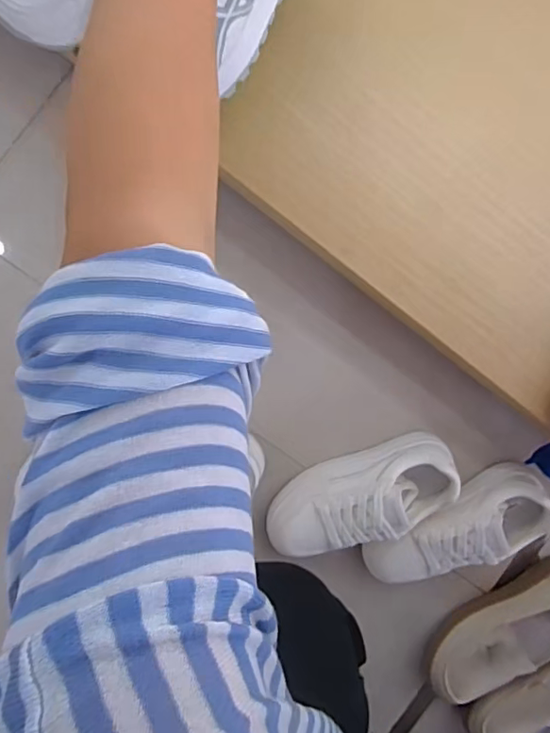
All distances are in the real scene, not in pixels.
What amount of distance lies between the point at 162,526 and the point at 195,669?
44 millimetres

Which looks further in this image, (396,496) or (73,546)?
(396,496)

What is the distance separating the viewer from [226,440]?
0.211 meters

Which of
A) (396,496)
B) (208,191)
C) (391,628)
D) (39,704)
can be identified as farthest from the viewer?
(391,628)

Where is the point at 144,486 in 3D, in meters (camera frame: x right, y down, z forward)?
(-0.044, 0.041, 0.189)

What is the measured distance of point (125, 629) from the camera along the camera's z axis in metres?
0.163

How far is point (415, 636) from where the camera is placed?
70.7cm

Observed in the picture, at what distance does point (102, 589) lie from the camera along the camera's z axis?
0.171 m

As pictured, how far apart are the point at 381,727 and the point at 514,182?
684 mm

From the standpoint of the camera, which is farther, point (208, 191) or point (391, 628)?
point (391, 628)

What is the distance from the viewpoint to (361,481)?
1.927 ft

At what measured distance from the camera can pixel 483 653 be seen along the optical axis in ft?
2.069

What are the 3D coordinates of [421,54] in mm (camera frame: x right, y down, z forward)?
(150, -321, 512)

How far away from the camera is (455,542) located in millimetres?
588

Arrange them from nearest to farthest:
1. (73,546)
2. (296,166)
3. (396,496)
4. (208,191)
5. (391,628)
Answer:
(73,546) < (208,191) < (296,166) < (396,496) < (391,628)

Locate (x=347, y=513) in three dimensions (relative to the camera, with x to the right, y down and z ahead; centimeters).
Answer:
(8.1, 16.0, 58.3)

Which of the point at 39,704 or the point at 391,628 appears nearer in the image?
the point at 39,704

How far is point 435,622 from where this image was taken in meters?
0.700

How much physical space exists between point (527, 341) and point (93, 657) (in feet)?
1.669

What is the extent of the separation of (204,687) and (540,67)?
61.0 centimetres

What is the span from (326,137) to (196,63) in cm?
29.5

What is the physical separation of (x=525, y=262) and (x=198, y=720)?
0.509 m

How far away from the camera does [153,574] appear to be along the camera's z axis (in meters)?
0.177
